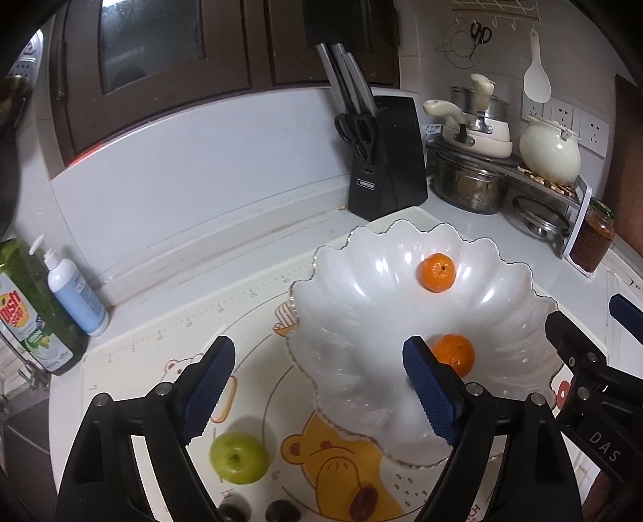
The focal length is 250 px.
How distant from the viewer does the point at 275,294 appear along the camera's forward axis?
1.075 feet

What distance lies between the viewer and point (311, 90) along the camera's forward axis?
34.7 centimetres

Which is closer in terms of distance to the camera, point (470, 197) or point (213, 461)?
point (213, 461)

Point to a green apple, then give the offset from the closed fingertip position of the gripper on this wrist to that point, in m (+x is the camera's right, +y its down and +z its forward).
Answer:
(238, 457), offset (-0.059, 0.102, 0.008)

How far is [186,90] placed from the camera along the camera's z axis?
0.286 meters

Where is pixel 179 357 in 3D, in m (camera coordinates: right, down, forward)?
(-0.170, 0.104, 0.255)

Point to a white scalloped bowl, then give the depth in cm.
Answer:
(361, 281), 29.9 cm

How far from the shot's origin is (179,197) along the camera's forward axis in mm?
332

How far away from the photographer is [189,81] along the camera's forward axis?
0.913 feet

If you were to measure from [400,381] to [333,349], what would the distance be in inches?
2.91

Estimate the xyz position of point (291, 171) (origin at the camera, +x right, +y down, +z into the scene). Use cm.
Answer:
(-4.9, -18.4, 42.2)

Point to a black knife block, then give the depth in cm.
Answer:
(386,160), 36.7 cm

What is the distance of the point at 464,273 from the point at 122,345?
0.489m

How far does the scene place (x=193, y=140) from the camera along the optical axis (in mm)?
298

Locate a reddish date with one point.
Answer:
(363, 503)

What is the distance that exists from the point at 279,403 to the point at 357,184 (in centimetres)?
38.7

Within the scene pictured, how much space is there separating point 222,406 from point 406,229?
302 mm

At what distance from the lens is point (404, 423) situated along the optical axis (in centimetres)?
17.6

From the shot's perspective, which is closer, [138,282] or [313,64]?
[138,282]

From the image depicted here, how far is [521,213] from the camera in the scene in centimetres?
38.7

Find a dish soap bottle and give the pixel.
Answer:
(28, 309)

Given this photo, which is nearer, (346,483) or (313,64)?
(346,483)
